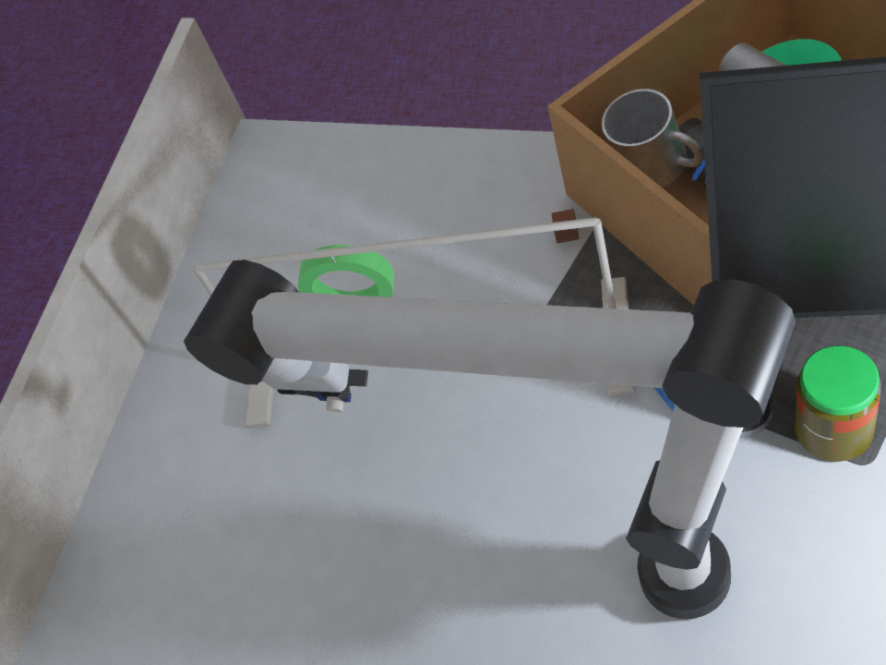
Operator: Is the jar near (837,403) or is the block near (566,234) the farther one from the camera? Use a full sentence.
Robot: Between the jar near (837,403) and the block near (566,234), the more distant from the lens is the block.
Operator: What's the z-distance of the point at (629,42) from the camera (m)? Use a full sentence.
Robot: Measured from the camera, the point at (629,42) is 2.57 m away.
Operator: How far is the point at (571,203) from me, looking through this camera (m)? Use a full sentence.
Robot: In this image, the depth of the point at (571,203) is roughly 1.59 m.
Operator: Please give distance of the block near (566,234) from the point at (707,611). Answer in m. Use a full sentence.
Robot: As the crow flies, the block near (566,234) to the point at (707,611) is 0.51 m.
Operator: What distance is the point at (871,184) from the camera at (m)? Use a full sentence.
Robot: The point at (871,184) sits 1.13 m from the camera.
